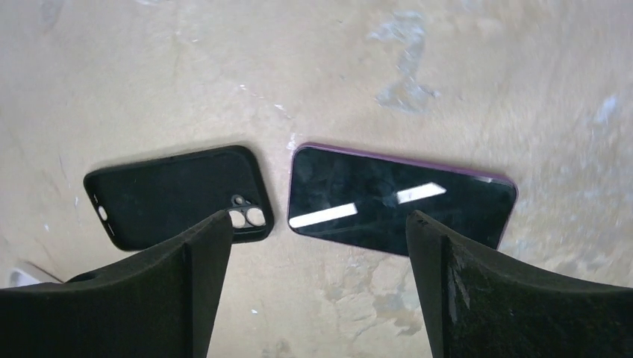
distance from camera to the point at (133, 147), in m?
The point at (133, 147) sits about 0.248m away.
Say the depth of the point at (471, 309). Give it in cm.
The depth is 8.6cm.
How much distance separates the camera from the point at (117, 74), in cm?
I'd say 22.7cm.
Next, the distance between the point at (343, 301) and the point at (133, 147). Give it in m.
About 0.209m.
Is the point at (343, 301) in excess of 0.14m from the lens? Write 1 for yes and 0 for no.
1
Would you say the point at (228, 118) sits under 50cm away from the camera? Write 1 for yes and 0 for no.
1
